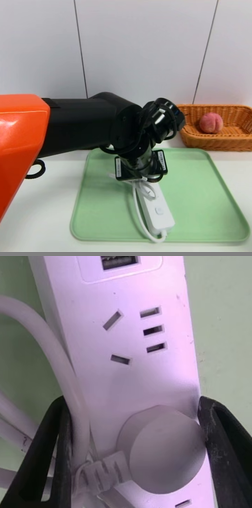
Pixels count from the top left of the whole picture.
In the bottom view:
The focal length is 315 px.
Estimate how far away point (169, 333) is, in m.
0.132
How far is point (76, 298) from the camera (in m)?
0.119
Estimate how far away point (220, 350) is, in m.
0.166
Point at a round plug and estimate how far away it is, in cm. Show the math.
Location: (167, 451)
Edges: (146, 409), (181, 487)
Size in the image = sqrt((181 - 146)**2 + (487 - 409)**2) = 85 px
Physical size ~ 3.6 cm
Distance = focal length * physical size / size in the image = 315 * 3.6 / 85 = 13.3 cm
